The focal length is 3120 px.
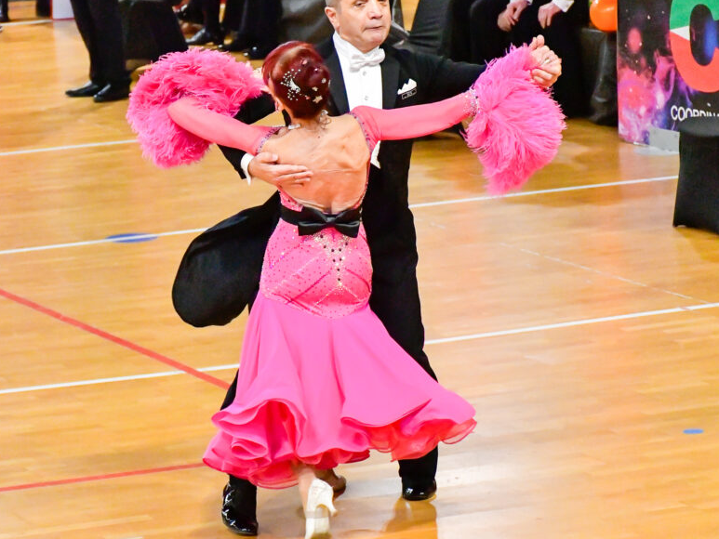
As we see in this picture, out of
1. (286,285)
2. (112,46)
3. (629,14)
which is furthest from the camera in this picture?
(112,46)

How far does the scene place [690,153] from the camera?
15.0 meters

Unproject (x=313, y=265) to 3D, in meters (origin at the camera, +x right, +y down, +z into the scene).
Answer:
(-0.12, -0.01, 8.17)

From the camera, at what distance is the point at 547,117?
330 inches

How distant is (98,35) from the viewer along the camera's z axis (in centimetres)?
2223

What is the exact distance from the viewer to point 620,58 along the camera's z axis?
19.1 m

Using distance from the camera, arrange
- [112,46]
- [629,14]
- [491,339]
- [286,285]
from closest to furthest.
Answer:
[286,285] → [491,339] → [629,14] → [112,46]

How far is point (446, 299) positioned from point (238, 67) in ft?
15.0

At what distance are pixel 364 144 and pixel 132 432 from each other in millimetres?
2435

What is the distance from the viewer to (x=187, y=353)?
472 inches

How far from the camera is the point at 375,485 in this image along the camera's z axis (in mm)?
9276

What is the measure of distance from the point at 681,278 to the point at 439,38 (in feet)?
24.4

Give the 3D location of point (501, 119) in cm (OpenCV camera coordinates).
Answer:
(38, -40, 834)

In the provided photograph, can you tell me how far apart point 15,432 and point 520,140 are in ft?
8.99

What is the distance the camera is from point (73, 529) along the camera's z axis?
871cm

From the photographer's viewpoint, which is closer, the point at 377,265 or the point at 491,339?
the point at 377,265

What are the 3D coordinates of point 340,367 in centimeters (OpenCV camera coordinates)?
(-5, 26, 813)

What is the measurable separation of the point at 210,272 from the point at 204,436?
1.66 metres

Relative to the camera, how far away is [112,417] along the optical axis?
1061 centimetres

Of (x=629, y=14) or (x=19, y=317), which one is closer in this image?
(x=19, y=317)

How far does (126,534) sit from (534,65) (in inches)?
67.5

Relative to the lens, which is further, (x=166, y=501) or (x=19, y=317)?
(x=19, y=317)

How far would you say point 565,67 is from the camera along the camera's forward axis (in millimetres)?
20205
